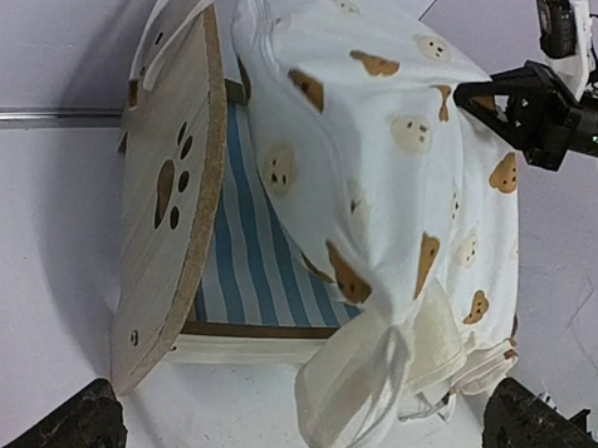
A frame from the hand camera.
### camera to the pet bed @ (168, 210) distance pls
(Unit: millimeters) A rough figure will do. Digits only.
273

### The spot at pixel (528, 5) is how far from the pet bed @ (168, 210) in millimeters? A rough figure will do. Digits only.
733

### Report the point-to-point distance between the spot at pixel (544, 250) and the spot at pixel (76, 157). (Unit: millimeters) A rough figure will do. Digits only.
753

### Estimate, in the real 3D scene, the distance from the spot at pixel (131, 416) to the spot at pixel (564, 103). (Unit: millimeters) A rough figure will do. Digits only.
466

